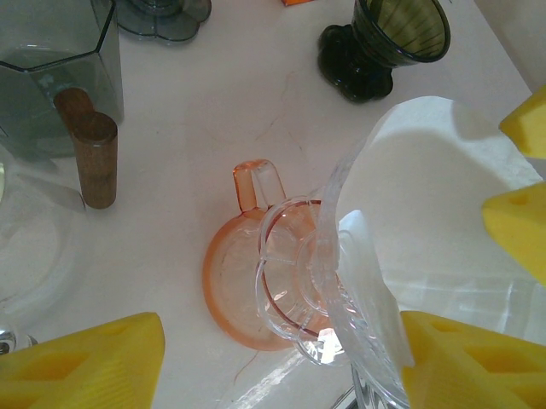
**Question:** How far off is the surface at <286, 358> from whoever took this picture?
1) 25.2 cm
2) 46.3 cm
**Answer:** 1) 25.2 cm

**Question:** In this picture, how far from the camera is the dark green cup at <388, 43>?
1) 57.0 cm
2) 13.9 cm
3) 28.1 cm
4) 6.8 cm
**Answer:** 3) 28.1 cm

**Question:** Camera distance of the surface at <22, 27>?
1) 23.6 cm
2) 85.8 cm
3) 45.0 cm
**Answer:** 1) 23.6 cm

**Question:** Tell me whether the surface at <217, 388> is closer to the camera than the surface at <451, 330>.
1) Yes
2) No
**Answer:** 2) No

